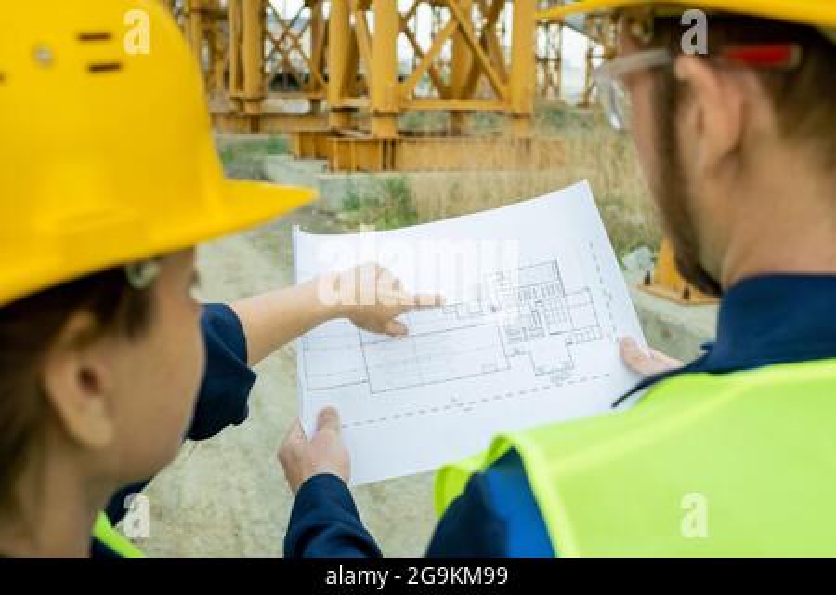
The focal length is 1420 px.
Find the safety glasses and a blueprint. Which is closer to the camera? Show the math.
Safety glasses: at (664, 58), depth ≈ 111.5 cm
Blueprint: at (472, 339), depth ≈ 152.9 cm
Depths: 111.5 < 152.9
Answer: safety glasses
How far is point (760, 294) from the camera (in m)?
1.079
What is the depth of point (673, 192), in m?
1.127
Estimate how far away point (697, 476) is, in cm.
101.5
